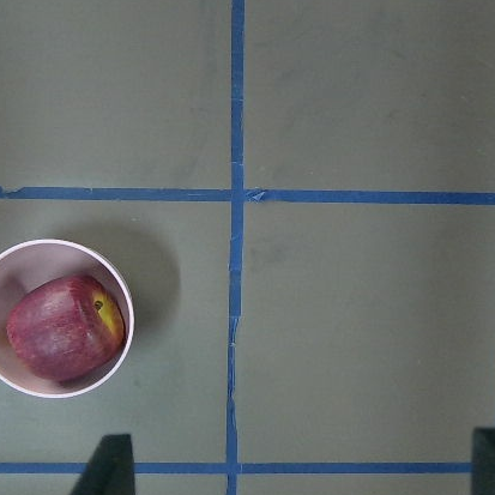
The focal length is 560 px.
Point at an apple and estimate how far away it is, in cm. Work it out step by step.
Position in the image: (65, 329)
Edges: (17, 355), (114, 300)
Size in pixels = √((114 − 17)² + (355 − 300)²) = 112 px
Actual size ≈ 7.7 cm
Depth = focal length × actual size ÷ size in pixels = 560 × 7.7 ÷ 112 = 38.5 cm
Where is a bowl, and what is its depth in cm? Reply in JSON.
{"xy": [32, 263], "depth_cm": 44.1}
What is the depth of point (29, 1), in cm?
42.9
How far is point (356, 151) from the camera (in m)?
0.453
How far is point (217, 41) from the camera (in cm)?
43.8
